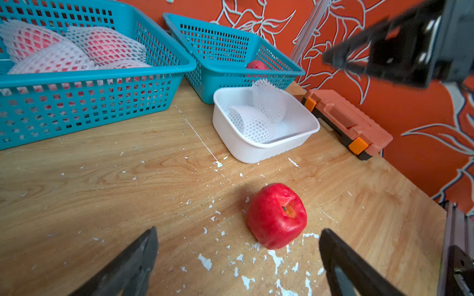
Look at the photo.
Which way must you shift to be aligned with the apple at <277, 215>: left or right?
Right
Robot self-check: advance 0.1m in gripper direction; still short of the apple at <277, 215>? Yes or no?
No
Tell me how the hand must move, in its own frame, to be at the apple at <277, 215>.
Right by 0.043m / down by 0.070m / forward by 0.075m
